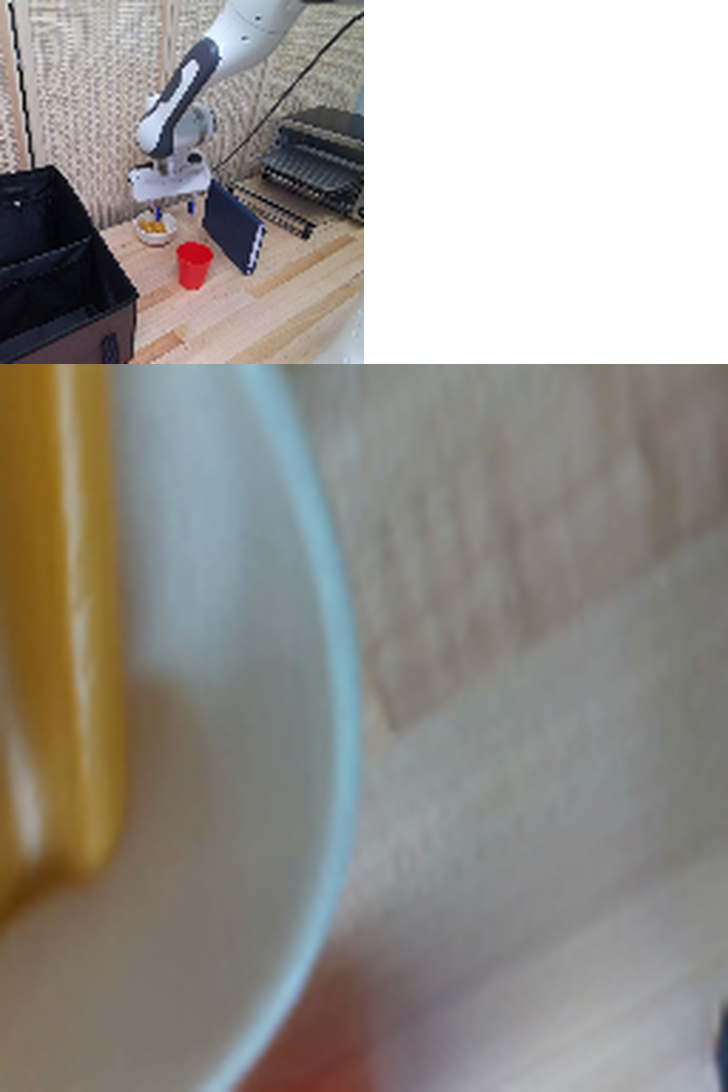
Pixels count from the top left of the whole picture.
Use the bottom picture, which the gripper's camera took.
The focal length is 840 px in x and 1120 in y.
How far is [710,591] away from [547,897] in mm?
63

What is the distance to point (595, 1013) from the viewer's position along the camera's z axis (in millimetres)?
217

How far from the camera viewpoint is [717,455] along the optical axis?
5.12 inches

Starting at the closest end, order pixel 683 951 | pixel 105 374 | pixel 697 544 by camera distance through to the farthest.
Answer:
pixel 105 374 < pixel 697 544 < pixel 683 951

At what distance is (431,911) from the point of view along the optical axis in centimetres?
18.0

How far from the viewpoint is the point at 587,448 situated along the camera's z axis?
0.125 m

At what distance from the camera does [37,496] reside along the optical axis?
0.328 ft

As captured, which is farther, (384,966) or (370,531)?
(384,966)

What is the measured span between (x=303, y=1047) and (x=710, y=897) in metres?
0.099

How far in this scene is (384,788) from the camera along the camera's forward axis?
0.514 ft

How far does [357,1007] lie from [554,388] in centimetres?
11.7

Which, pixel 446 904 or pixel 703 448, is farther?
pixel 446 904

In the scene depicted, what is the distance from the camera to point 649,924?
7.88 inches

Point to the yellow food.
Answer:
(30, 618)

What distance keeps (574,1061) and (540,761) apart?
94 mm

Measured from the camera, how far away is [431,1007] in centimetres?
20.1

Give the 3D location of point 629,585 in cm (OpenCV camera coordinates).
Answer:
(4.4, -1.8, 14.1)

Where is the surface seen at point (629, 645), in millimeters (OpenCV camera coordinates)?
(47, -11, 150)

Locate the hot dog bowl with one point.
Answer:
(153,924)
